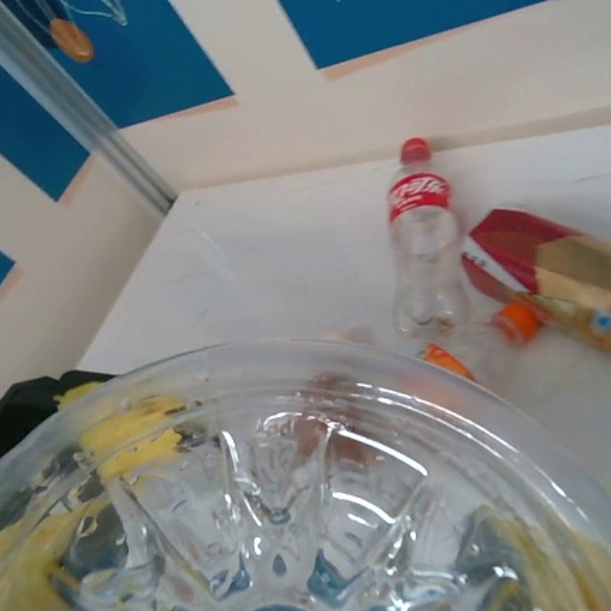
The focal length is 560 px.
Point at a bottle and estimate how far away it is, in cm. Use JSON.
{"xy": [430, 300], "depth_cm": 44.2}
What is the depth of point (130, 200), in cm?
90.0
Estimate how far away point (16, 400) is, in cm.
22.0
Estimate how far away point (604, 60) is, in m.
0.465
